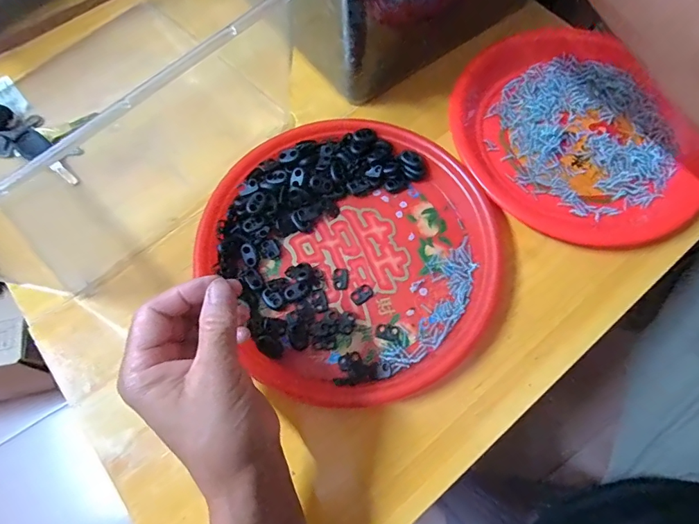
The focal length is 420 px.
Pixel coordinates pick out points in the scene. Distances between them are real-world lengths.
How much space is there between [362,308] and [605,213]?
0.23 meters

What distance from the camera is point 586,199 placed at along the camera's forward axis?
0.37m

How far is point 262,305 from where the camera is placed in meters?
0.33

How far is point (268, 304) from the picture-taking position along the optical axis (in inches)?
13.11

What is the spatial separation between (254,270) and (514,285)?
214mm

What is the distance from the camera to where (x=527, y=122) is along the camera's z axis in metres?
0.40

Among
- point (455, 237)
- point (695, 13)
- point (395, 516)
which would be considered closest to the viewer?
point (695, 13)

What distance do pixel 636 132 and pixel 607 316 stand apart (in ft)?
0.61

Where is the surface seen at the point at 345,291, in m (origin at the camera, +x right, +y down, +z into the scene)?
(-0.003, 0.024, 0.342)

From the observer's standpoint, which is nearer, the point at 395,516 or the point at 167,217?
the point at 395,516

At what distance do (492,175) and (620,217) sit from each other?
11.6 centimetres

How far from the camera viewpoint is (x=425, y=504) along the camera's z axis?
1.025 ft

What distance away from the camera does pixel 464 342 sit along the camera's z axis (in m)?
0.32

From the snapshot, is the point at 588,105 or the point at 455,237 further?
the point at 588,105

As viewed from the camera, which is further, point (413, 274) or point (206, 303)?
point (413, 274)

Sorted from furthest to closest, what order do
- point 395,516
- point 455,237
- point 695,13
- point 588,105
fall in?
point 588,105
point 455,237
point 395,516
point 695,13

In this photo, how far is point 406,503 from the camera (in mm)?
309

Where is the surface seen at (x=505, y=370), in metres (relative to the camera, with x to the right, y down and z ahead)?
(0.121, 0.084, 0.325)

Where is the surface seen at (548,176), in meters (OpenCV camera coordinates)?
(0.179, -0.077, 0.377)

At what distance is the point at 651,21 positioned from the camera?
226 millimetres

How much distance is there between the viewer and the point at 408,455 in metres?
0.32

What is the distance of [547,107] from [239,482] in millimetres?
407

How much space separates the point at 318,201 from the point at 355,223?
0.122ft
